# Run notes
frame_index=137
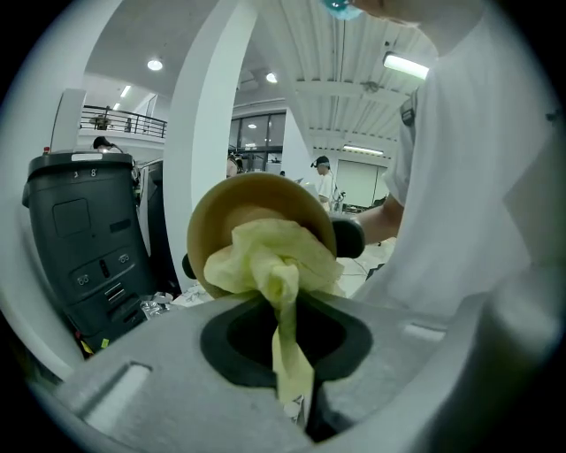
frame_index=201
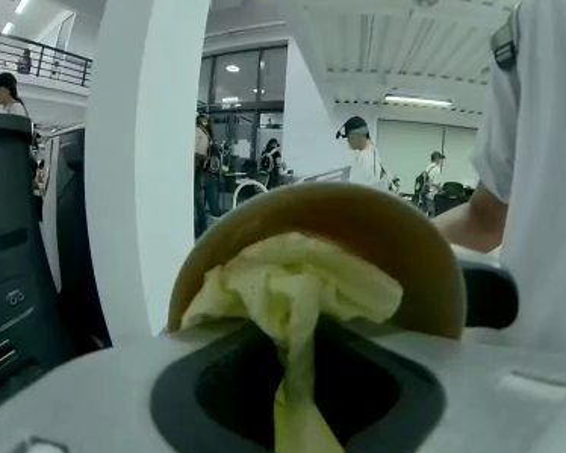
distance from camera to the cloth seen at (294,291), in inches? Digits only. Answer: 3.3
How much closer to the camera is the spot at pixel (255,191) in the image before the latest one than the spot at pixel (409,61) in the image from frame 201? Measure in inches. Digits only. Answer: 96.6
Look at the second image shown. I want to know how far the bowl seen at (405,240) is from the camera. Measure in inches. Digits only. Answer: 2.9
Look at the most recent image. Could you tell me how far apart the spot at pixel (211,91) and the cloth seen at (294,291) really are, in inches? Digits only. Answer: 265.1
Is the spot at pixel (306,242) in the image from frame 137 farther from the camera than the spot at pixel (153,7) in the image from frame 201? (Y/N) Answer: N
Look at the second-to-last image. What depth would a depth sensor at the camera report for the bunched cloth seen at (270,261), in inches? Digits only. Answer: 3.4
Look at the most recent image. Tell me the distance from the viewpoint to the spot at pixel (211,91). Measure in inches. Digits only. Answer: 212.6
